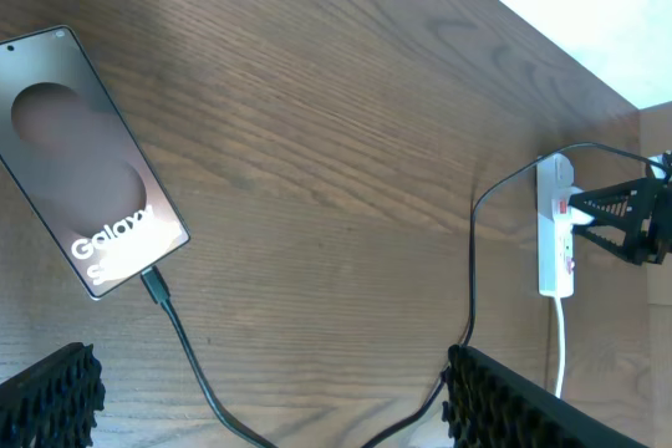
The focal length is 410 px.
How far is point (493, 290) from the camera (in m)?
0.52
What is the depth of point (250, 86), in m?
0.34
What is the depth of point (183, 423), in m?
0.29
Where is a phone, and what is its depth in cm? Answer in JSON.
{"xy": [25, 82], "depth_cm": 24.3}
